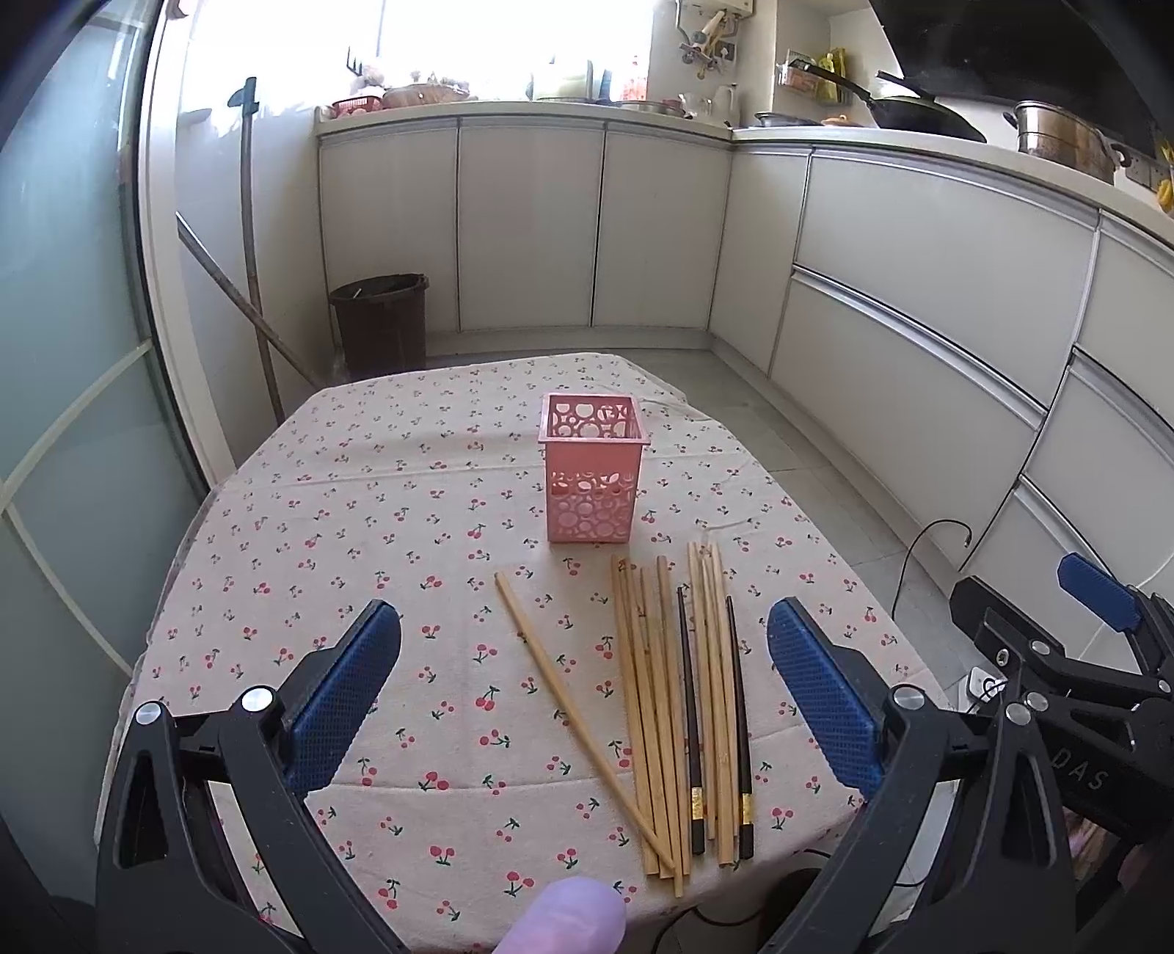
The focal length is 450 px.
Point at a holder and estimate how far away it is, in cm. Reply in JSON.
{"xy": [593, 470], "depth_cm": 32.7}
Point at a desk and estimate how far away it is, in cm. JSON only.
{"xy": [308, 529], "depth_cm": 35.6}
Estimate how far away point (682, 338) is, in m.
1.45
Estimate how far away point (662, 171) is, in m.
1.09
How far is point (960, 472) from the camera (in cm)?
57.9
